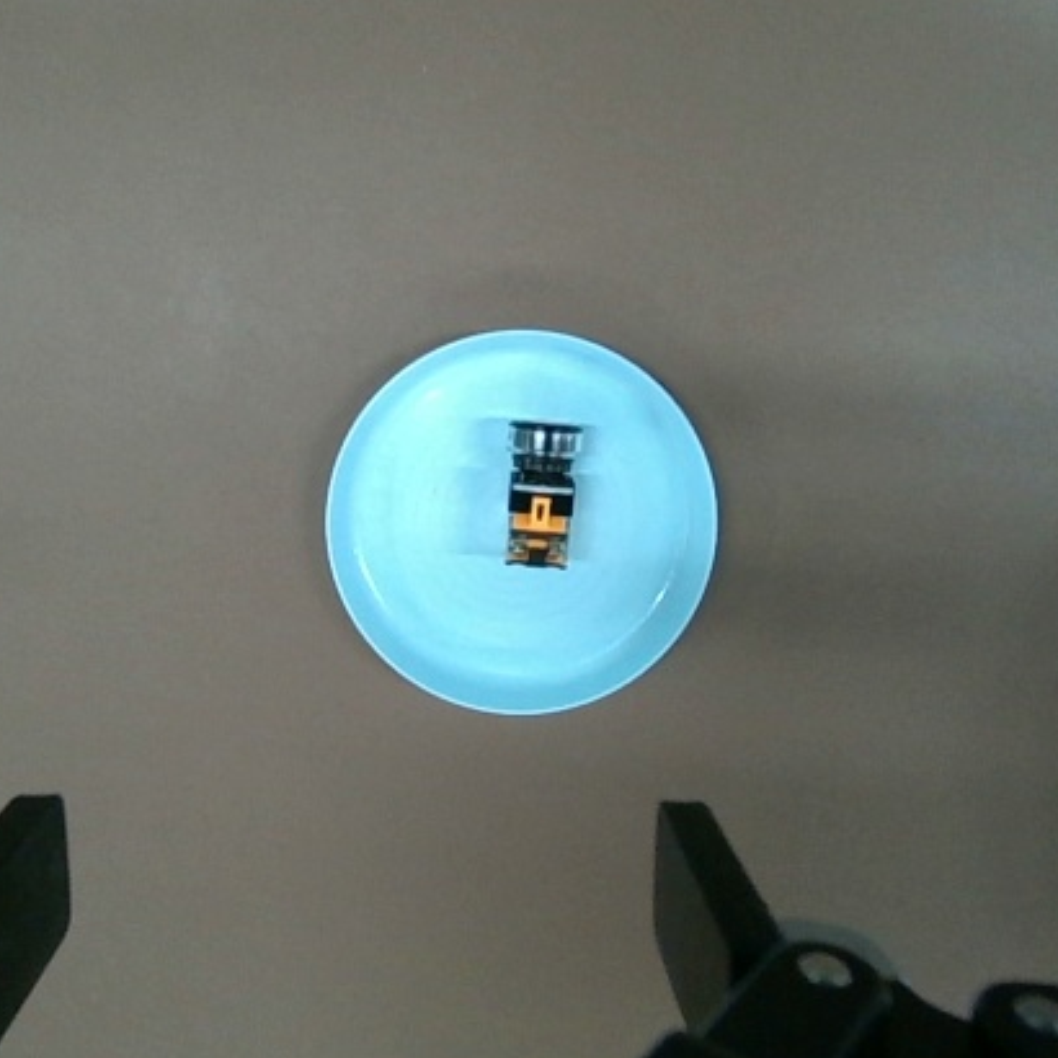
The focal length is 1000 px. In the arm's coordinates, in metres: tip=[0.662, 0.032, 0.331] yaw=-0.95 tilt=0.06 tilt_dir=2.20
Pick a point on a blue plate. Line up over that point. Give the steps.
Blue plate: pixel (409, 597)
Going straight down, the gripper lands at: (443, 545)
Error right in the image ≈ -0.018 m
Error up in the image ≈ -0.027 m
Image right, in the arm's axes = (cos(yaw), sin(yaw)) = (cos(-0.95), sin(-0.95)) = (0.582, -0.813)
Image up, in the arm's axes = (-sin(yaw), cos(yaw)) = (0.813, 0.582)
Move = error right * image right + error up * image up = -0.018 * (0.582, -0.813) + (-0.027) * (0.813, 0.582) = (-0.032, -0.001) m
New position = tip + move = (0.662, 0.032) + (-0.032, -0.001) = (0.630, 0.031) m
Distance to move = sqrt((-0.032)^2 + (-0.001)^2) = 0.032 m
Already lined up (within 0.02 m)? 0.032 >= 0.02, so no
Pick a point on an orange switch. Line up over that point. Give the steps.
Orange switch: pixel (543, 496)
Going straight down, the gripper lands at: (443, 545)
Error right in the image ≈ 0.047 m
Error up in the image ≈ 0.026 m
Image right, in the arm's axes = (cos(yaw), sin(yaw)) = (cos(-0.95), sin(-0.95)) = (0.582, -0.813)
Image up, in the arm's axes = (-sin(yaw), cos(yaw)) = (0.813, 0.582)
Move = error right * image right + error up * image up = 0.047 * (0.582, -0.813) + 0.026 * (0.813, 0.582) = (0.048, -0.023) m
New position = tip + move = (0.662, 0.032) + (0.048, -0.023) = (0.710, 0.009) m
Distance to move = sqrt(0.048^2 + (-0.023)^2) = 0.053 m
Already lined up (within 0.02 m)? 0.053 >= 0.02, so no
